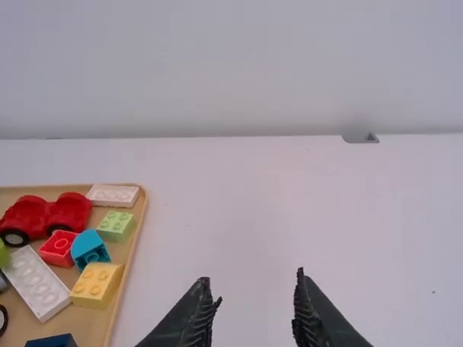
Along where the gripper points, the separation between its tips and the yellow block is 14.3 cm.
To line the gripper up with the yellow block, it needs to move 14.9 cm left.
